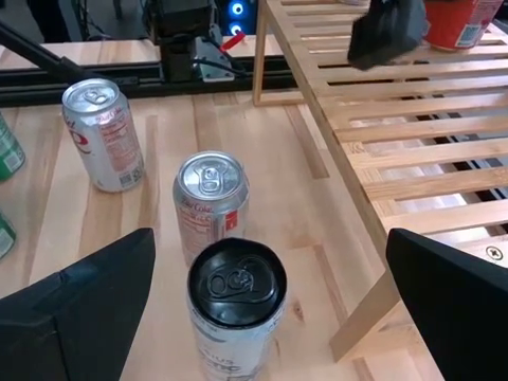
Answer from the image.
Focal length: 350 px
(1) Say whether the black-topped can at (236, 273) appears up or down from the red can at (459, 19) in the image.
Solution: Down.
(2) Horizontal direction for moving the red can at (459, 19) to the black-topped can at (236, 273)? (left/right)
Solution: Left.
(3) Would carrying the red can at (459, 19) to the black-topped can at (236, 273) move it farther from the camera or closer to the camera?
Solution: Closer.
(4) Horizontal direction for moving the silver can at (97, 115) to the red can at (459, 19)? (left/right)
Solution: Right.
